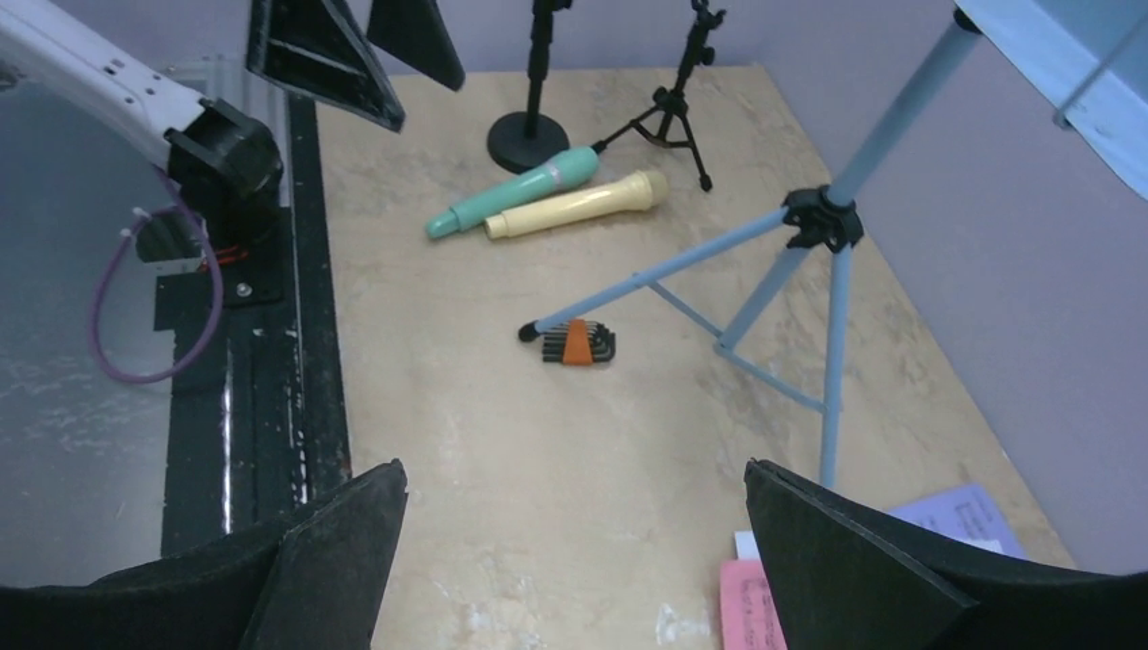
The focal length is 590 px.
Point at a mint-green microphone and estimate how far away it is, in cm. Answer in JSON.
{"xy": [567, 169], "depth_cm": 73.0}
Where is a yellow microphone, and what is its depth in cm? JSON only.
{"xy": [635, 192], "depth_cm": 72.8}
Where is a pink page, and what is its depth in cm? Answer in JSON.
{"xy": [752, 626], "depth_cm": 51.8}
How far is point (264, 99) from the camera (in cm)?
74.5
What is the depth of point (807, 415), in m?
0.653
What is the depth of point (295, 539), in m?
0.089
